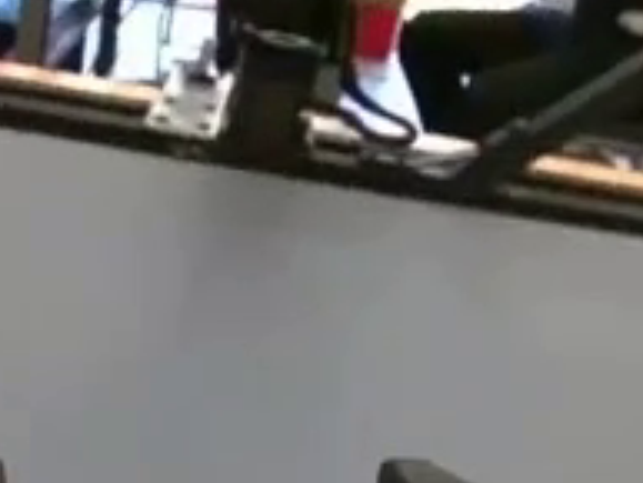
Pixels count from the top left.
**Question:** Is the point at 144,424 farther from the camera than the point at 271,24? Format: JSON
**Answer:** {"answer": false}

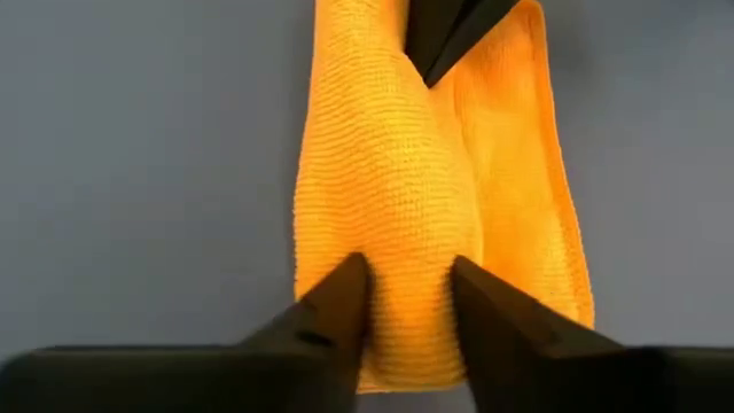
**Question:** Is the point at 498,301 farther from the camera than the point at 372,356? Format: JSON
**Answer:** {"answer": false}

